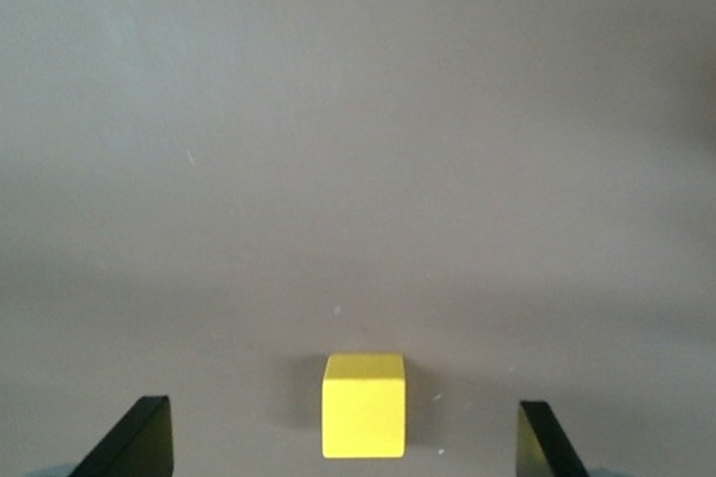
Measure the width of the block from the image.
around 0.05 metres

